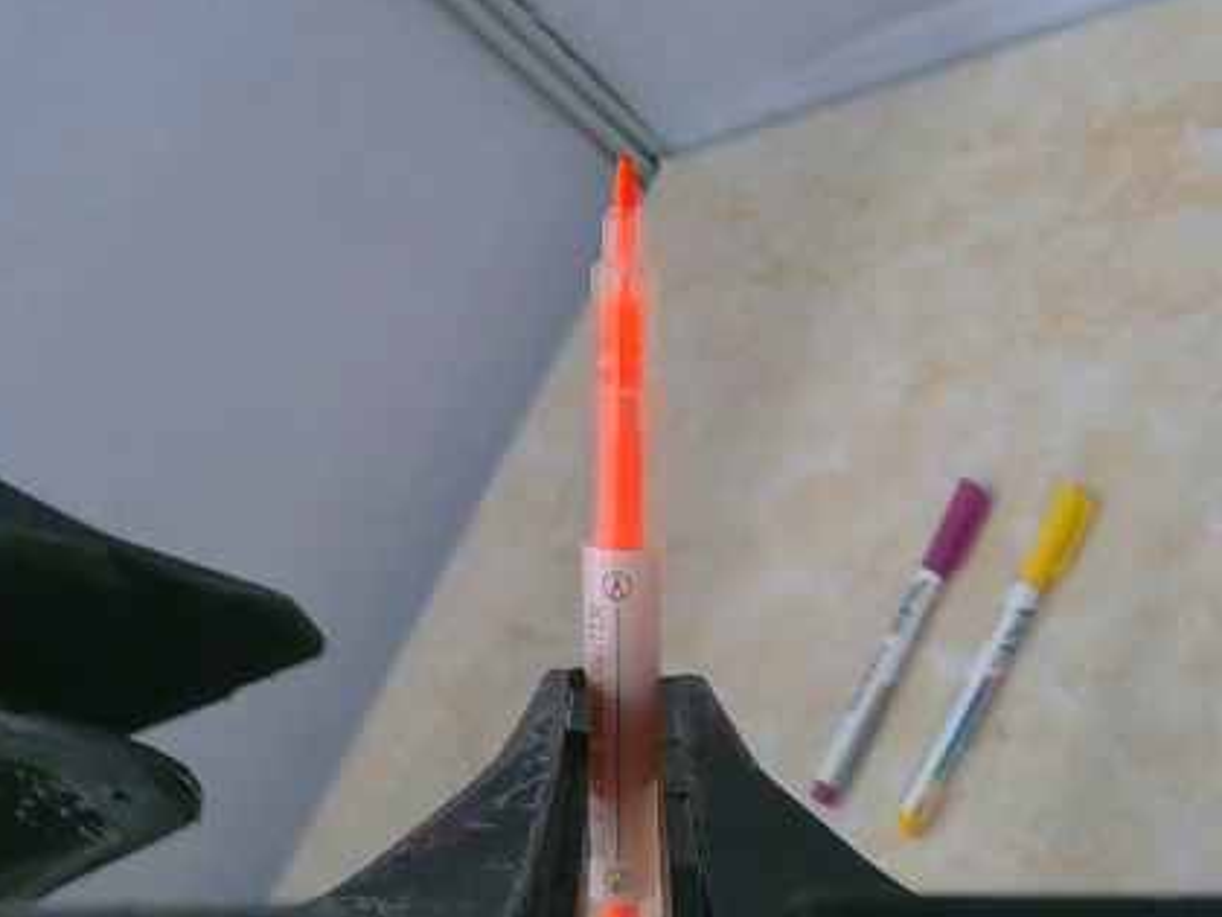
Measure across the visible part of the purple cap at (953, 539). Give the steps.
Physical size ≈ 3.9 cm
Edge pixels: (938, 575), (977, 487)
Apparent size = √((977 − 938)² + (575 − 487)²) = 96 px
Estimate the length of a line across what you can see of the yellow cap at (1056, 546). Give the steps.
Physical size ≈ 4.0 cm
Edge pixels: (1037, 589), (1081, 491)
Apparent size = √((1081 − 1037)² + (589 − 491)²) = 107 px
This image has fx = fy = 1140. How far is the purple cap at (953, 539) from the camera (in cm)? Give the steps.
Distance from the camera = focal length × physical size / apparent size = 1140 × 3.9 / 96 = 46.3 cm
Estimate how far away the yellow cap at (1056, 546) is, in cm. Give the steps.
Distance from the camera = focal length × physical size / apparent size = 1140 × 4.0 / 107 = 42.6 cm
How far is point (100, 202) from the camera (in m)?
0.71
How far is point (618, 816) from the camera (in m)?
0.14
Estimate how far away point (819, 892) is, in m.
0.08
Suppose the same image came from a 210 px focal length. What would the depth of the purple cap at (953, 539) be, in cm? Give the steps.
Distance from the camera = focal length × physical size / apparent size = 210 × 3.9 / 96 = 8.5 cm
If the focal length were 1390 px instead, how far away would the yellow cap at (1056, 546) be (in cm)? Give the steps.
Distance from the camera = focal length × physical size / apparent size = 1390 × 4.0 / 107 = 52.0 cm
